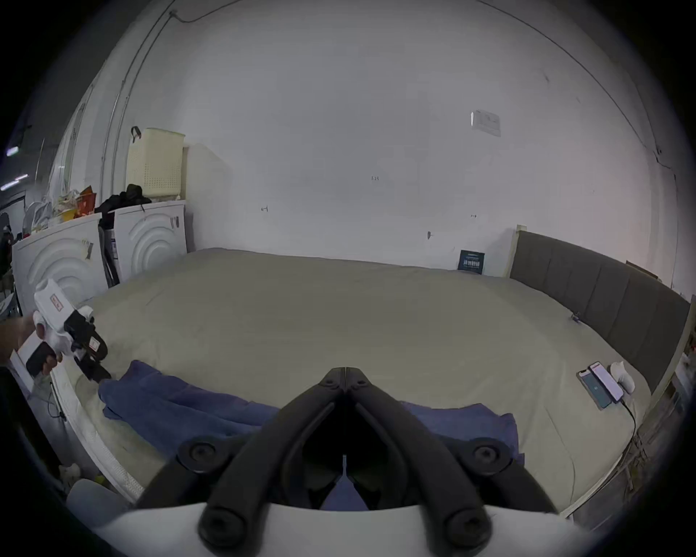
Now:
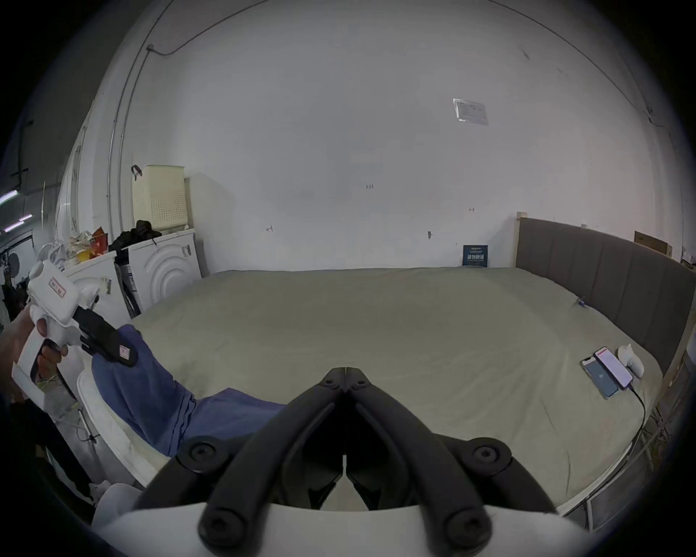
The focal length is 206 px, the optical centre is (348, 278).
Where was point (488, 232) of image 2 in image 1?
[485, 241]
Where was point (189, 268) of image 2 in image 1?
[175, 240]
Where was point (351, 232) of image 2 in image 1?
[349, 222]
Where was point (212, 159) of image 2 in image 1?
[215, 130]
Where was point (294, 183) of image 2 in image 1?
[297, 164]
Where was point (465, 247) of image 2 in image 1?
[463, 252]
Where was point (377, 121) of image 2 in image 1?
[391, 114]
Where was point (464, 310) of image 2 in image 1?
[464, 312]
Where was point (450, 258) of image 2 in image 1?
[447, 261]
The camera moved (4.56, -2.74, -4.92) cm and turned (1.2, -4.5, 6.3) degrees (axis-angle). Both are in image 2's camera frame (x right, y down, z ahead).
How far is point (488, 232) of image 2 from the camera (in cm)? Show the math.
Same point in image 1: (485, 241)
Lens distortion: too large to triangulate
Estimated depth ≈ 105.9 cm
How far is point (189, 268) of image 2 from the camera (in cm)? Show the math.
Same point in image 1: (175, 240)
Lens distortion: too large to triangulate
Estimated depth ≈ 114.3 cm
